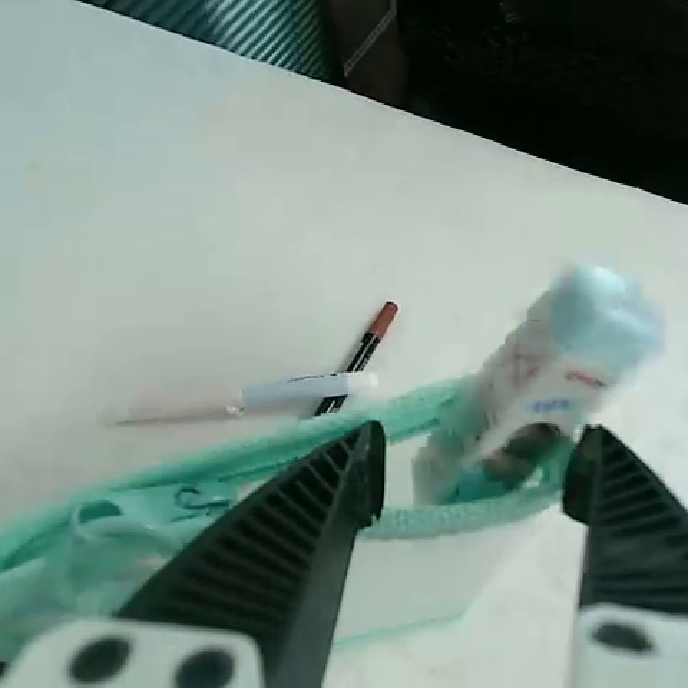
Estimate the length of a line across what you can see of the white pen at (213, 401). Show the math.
Real size ≈ 13.7 cm
Opposite edges: (126, 410), (375, 385)
Size in pixels = √((375 − 126)² + (410 − 385)²) = 250 px
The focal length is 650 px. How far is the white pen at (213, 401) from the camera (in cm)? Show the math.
Distance from the camera = focal length × real size ÷ size in pixels = 650 × 13.7 ÷ 250 = 35.6 cm
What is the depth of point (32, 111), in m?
0.459
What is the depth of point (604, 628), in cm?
8.0
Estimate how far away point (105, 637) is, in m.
0.075
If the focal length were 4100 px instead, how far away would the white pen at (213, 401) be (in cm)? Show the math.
Distance from the camera = focal length × real size ÷ size in pixels = 4100 × 13.7 ÷ 250 = 224.7 cm
